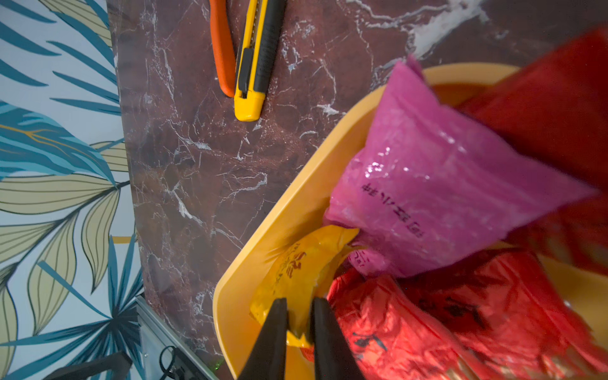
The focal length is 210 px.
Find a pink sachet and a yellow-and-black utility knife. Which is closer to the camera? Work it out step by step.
Pink sachet: pixel (438, 187), depth ≈ 6.7 cm
Yellow-and-black utility knife: pixel (256, 54), depth ≈ 18.0 cm
Compare the depths: 6.7 < 18.0
Closer to the camera: pink sachet
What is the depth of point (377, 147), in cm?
7.8
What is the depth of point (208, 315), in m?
0.330
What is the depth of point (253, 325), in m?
0.200
